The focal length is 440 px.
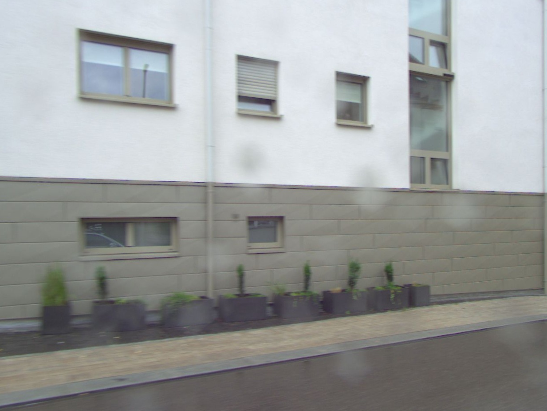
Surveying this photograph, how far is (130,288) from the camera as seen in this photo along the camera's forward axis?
23.3ft

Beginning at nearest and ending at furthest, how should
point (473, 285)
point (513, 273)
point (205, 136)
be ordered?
point (205, 136) < point (473, 285) < point (513, 273)

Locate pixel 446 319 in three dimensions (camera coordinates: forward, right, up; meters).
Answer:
(7.70, 3.06, -1.94)

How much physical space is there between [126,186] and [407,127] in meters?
6.07

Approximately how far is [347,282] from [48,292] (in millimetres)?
5428

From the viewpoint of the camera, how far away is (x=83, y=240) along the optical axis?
23.1 feet

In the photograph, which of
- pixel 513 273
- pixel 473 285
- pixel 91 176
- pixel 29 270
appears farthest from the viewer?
pixel 513 273

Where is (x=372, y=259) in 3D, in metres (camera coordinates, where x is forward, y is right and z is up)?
(9.47, 2.15, -1.12)

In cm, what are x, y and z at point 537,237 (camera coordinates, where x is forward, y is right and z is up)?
(1200, 715, -83)

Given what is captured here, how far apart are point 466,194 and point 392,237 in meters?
2.51

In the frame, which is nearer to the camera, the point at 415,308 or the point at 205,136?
the point at 205,136

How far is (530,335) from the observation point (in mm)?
11647

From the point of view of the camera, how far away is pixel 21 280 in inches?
253

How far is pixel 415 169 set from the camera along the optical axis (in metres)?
12.7

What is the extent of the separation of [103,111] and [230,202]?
8.47 feet

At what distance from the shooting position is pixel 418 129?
10571mm

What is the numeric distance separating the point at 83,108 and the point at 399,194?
6.61 metres

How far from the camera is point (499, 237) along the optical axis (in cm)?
1135

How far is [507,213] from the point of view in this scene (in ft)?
37.5

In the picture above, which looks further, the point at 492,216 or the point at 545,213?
the point at 545,213

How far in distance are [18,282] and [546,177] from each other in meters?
12.9

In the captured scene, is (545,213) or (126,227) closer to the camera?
(126,227)

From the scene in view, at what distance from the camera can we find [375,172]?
31.3 feet
